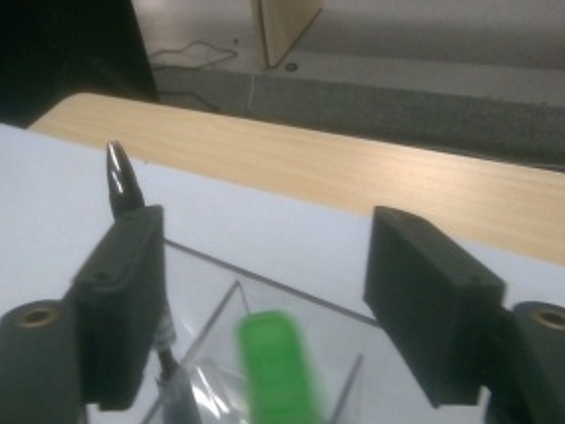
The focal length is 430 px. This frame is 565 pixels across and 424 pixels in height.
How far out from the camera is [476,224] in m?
0.299

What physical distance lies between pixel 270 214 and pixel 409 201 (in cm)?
10.1

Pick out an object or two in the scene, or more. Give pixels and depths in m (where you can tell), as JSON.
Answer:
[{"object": "holder", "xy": [225, 318], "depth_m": 0.137}, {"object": "blurred green-capped marker", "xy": [280, 381]}]

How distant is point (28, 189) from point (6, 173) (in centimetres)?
4.0

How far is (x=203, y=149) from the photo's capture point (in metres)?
0.380

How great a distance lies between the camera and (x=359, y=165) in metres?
0.348

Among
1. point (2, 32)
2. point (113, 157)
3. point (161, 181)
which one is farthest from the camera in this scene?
point (2, 32)

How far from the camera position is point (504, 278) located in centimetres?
24.5

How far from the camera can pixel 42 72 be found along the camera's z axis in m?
1.077

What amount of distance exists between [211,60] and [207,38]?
0.724 feet

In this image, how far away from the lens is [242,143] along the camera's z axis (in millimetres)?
381

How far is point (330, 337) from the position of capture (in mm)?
134

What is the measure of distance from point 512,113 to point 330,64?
66.3cm

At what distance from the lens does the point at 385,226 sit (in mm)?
95

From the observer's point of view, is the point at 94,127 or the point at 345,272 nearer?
the point at 345,272

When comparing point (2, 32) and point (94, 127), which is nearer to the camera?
point (94, 127)

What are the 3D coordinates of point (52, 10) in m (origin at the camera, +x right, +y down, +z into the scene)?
(-0.605, -0.533, 1.061)

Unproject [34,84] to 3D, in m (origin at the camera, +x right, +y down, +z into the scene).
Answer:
(-0.651, -0.338, 1.057)
